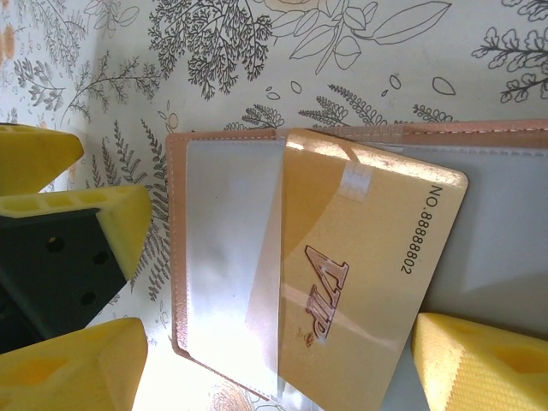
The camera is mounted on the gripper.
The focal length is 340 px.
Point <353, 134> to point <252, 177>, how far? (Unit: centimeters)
4.1 centimeters

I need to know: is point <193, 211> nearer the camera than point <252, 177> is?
Nope

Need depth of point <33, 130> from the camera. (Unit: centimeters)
20.4 centimeters

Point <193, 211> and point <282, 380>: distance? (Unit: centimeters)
7.8 centimeters

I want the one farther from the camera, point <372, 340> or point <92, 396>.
Point <372, 340>

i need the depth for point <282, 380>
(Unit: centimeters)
12.7 centimeters

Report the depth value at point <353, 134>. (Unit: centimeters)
10.4 centimeters

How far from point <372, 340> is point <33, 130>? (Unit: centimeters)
22.4 centimeters

